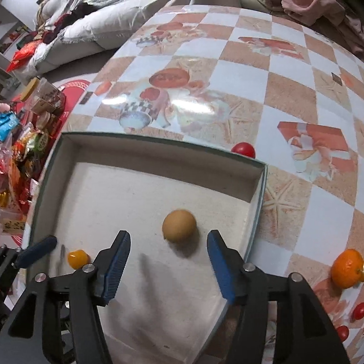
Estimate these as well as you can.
- What's the camera's distance to the brown round fruit at 179,225 in centimeters?
= 11.4
- Measure the straight-line distance from the red tomato at 242,150 to the brown round fruit at 179,225. Report lengths in centimeters.
= 7.5
- I want to know how far the red tomato at 242,150 is from the camera. Report lengths in centimeters.
= 12.8
- Given the spot at 235,308 and the spot at 142,78, return the one closer to the camera.
= spot at 235,308
